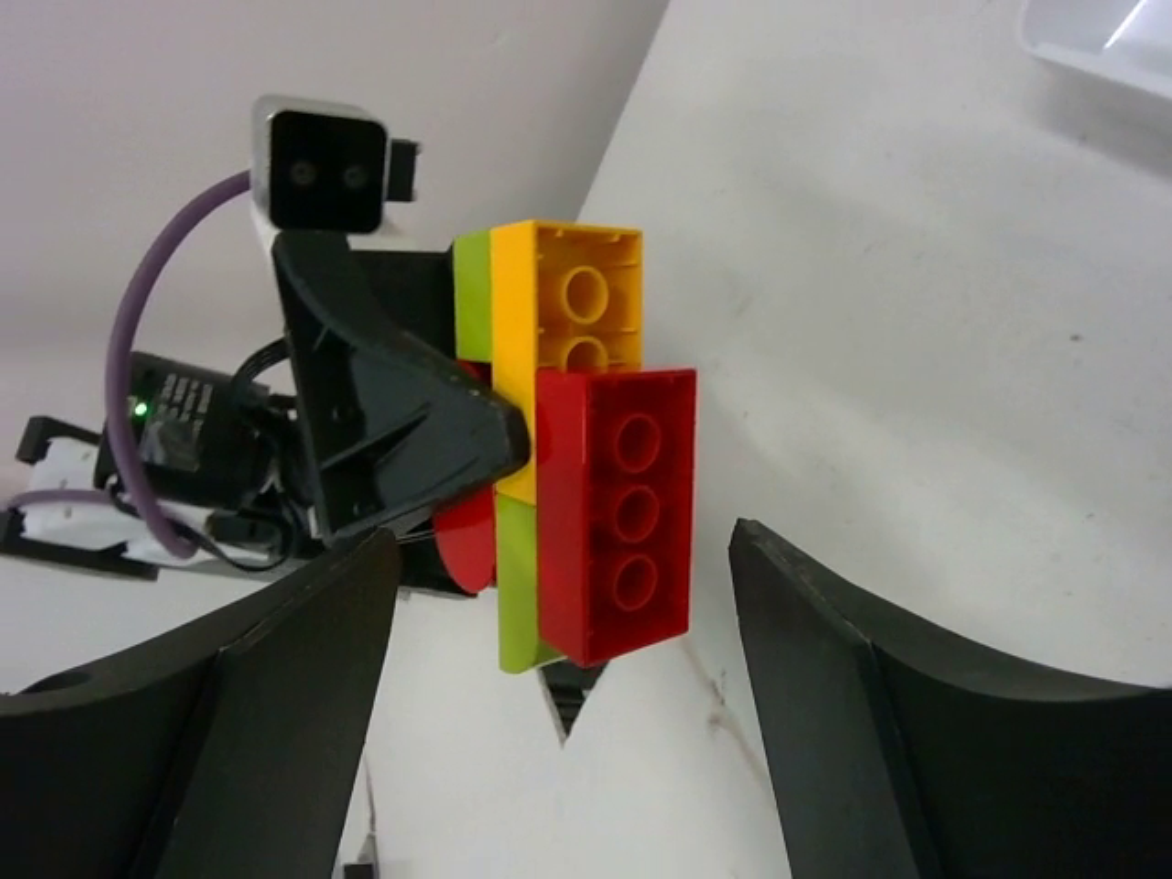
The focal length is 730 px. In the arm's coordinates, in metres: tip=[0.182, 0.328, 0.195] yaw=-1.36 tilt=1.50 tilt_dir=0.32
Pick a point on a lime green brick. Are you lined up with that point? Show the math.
Lime green brick: pixel (473, 248)
Spot straight below the gripper: (585, 543)
Offset right in the image ≈ 0.000 m
Offset up in the image ≈ 0.072 m
Image right, in the arm's axes = (cos(yaw), sin(yaw)) = (cos(-1.36), sin(-1.36)) = (0.209, -0.978)
Image up, in the arm's axes = (-sin(yaw), cos(yaw)) = (0.978, 0.209)
Move = offset right · image right + offset up · image up = 0.000 · (0.209, -0.978) + 0.072 · (0.978, 0.209) = (0.070, 0.015) m
Target = tip + move = (0.182, 0.328) + (0.070, 0.015) = (0.252, 0.343) m
Distance to move = √(0.070² + 0.015²) = 0.072 m
Lined up (within 0.02 m)? 0.072 ≥ 0.02, so no
